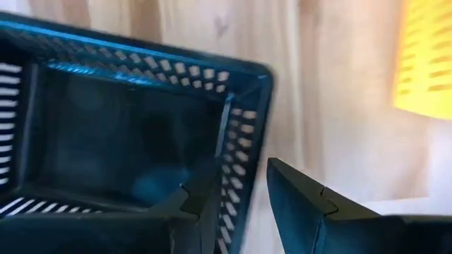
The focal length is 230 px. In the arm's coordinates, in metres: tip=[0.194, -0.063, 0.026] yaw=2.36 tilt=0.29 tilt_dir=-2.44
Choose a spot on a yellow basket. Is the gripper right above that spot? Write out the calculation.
Yellow basket: pixel (422, 81)
Going straight down, the gripper lands at: (248, 169)
Gap right in the picture: about 0.101 m
Gap up in the picture: about 0.044 m
Picture right, in the arm's axes = (cos(yaw), sin(yaw)) = (cos(2.36), sin(2.36)) = (-0.710, 0.704)
Picture up, in the arm's axes = (-sin(yaw), cos(yaw)) = (-0.704, -0.710)
Move = gap right * picture right + gap up * picture up = 0.101 * (-0.710, 0.704) + 0.044 * (-0.704, -0.710) = (-0.103, 0.040) m
New position = tip + move = (0.194, -0.063) + (-0.103, 0.040) = (0.091, -0.023) m
Length of the move = sqrt((-0.103)^2 + 0.040^2) = 0.110 m
Lined up (within 0.02 m)? 0.110 >= 0.02, so no
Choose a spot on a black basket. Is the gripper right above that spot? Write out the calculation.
Black basket: pixel (134, 115)
Going straight down, the gripper lands at: (248, 169)
Gap right in the picture: about -0.068 m
Gap up in the picture: about 0.026 m
Picture right, in the arm's axes = (cos(yaw), sin(yaw)) = (cos(2.36), sin(2.36)) = (-0.710, 0.704)
Picture up, in the arm's axes = (-sin(yaw), cos(yaw)) = (-0.704, -0.710)
Move = gap right * picture right + gap up * picture up = -0.068 * (-0.710, 0.704) + 0.026 * (-0.704, -0.710) = (0.030, -0.066) m
New position = tip + move = (0.194, -0.063) + (0.030, -0.066) = (0.224, -0.129) m
Length of the move = sqrt(0.030^2 + (-0.066)^2) = 0.072 m
Lined up (within 0.02 m)? 0.072 >= 0.02, so no
